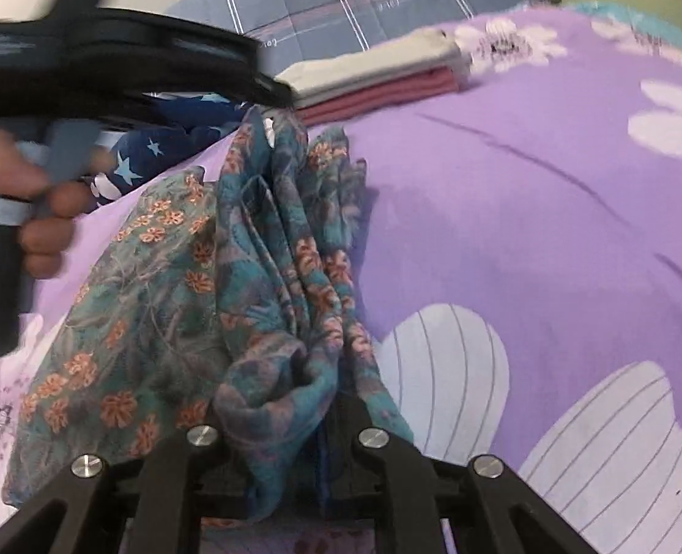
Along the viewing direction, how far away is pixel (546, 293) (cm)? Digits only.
13.2

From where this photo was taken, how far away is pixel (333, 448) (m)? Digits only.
0.084

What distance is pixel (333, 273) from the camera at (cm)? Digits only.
16.2

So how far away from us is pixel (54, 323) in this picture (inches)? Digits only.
10.7

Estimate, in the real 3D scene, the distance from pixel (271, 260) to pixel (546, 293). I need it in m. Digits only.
0.109

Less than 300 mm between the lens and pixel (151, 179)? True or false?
False.

